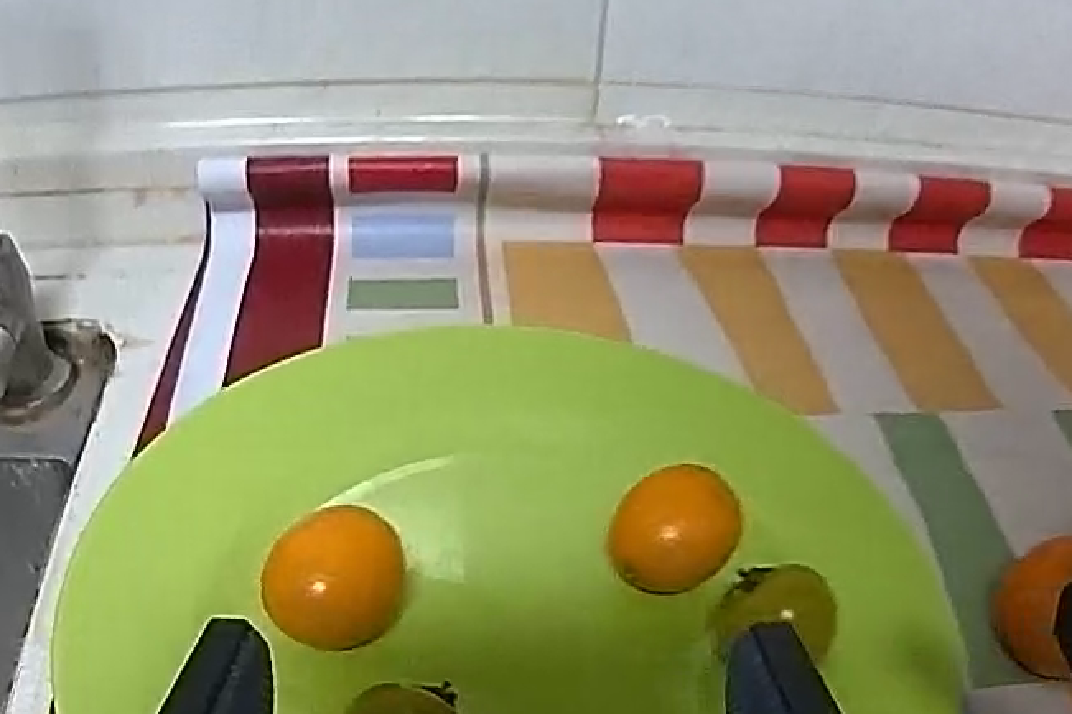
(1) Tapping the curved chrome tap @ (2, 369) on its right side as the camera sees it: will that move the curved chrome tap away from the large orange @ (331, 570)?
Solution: Yes.
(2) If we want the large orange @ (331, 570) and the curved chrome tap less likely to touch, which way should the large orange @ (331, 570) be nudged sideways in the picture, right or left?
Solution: Right.
